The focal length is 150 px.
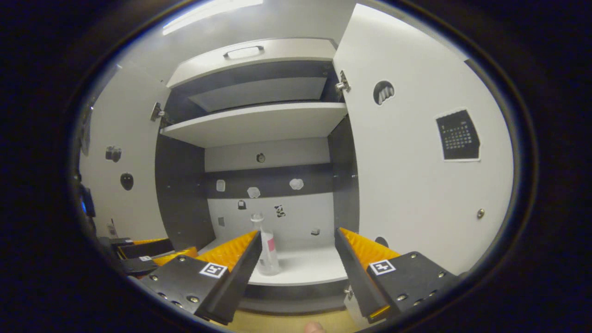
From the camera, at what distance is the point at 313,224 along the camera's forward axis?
1.826ft

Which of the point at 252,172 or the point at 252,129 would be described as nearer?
the point at 252,129

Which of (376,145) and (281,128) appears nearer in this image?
(376,145)

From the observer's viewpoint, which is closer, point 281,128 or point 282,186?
point 281,128

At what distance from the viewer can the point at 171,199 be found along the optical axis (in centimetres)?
30.4

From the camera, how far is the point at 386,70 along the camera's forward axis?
0.383 feet

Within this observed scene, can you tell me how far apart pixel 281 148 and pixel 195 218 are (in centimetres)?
44.2

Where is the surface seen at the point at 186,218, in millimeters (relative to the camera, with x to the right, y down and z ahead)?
(-355, 177, 360)

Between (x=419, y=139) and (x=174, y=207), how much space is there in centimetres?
54.0

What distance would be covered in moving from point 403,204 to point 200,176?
24.05 inches

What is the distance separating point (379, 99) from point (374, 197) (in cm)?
16.4

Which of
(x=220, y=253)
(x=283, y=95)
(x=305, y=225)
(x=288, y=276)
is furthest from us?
(x=305, y=225)

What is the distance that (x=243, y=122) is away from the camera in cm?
32.7

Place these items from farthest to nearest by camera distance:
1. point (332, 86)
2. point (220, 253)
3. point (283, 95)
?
point (283, 95) → point (332, 86) → point (220, 253)

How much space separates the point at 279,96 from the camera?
1.583 feet

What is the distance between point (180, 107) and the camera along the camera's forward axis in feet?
1.070

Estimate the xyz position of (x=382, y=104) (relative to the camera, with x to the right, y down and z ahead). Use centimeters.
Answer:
(11.3, -9.7, 15.3)

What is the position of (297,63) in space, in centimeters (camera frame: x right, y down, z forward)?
(0.2, -30.2, 28.1)

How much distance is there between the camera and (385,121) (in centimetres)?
15.7

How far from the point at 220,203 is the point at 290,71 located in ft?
1.896

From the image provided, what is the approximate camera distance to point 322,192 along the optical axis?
564 mm

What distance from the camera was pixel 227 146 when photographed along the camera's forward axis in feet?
1.775

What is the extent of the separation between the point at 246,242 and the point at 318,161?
47.8cm
